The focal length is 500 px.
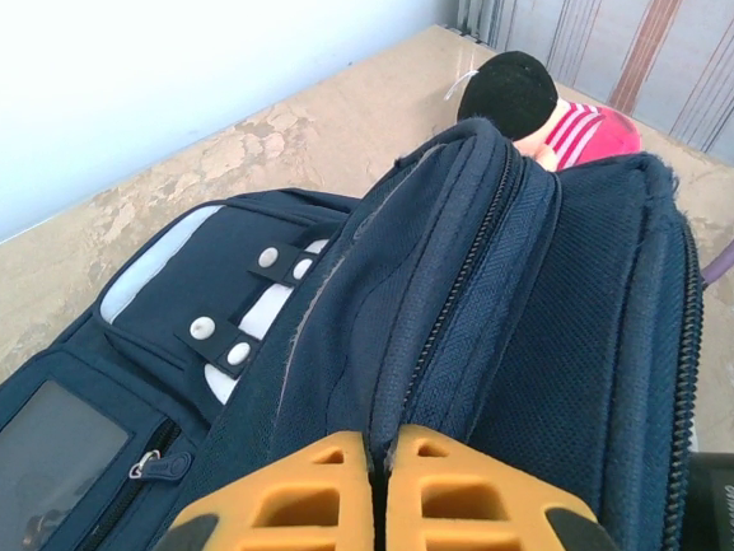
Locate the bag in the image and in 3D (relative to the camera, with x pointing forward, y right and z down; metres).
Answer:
(532, 299), at (0.111, 0.037, 0.005)

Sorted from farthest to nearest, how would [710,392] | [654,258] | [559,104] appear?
[559,104]
[710,392]
[654,258]

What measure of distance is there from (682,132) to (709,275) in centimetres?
25.9

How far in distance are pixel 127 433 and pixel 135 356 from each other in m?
0.049

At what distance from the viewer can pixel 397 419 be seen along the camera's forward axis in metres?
0.085

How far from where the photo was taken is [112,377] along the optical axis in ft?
1.068

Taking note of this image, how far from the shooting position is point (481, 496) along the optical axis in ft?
0.234

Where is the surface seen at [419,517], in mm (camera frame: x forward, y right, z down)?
(62, 7, 30)

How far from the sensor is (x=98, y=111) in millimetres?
510

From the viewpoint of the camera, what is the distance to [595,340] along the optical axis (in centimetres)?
9.5

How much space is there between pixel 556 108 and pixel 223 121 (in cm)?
39.2

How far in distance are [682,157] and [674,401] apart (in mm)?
548

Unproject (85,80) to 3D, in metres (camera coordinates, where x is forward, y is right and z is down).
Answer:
(0.484, -0.277, -0.192)

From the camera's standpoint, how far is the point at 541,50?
0.688 meters

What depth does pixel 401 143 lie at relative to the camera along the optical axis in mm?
549

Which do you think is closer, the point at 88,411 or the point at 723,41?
the point at 88,411

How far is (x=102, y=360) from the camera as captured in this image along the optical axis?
334 millimetres

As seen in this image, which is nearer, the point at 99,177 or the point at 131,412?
the point at 131,412
